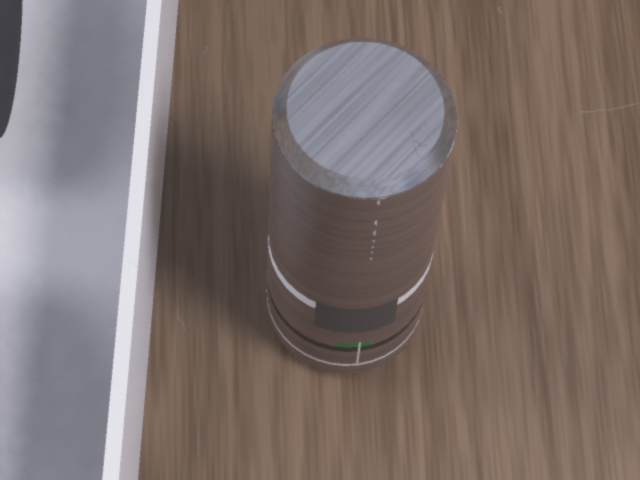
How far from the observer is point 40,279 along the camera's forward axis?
69.0cm

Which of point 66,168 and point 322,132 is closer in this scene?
point 322,132

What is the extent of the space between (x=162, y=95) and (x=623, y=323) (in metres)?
0.176

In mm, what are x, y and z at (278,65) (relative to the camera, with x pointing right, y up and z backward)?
(-15, 64, -735)

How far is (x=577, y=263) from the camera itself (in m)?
0.703

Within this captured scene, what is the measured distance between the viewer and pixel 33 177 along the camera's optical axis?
0.708 meters

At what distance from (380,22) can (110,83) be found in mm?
103

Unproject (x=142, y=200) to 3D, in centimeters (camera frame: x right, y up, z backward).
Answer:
(-5.5, 1.2, -62.4)

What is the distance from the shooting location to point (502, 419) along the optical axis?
0.676 meters

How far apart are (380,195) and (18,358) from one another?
171 millimetres

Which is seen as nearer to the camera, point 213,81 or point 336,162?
point 336,162

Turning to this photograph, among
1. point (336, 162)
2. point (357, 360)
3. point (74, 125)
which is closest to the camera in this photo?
point (336, 162)

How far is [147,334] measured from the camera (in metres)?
0.672

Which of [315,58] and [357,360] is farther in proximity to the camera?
[357,360]

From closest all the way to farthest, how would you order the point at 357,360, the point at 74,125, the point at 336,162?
the point at 336,162 < the point at 357,360 < the point at 74,125

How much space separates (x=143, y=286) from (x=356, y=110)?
109 millimetres

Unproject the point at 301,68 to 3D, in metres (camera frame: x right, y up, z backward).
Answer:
(-0.005, 0.049, -0.578)

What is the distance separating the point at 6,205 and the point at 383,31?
0.153 metres

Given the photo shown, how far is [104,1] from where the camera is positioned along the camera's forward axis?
742 millimetres

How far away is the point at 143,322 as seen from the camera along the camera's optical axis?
2.135ft

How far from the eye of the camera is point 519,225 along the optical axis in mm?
709

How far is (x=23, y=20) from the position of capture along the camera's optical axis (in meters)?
0.737

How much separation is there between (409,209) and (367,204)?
0.053 ft
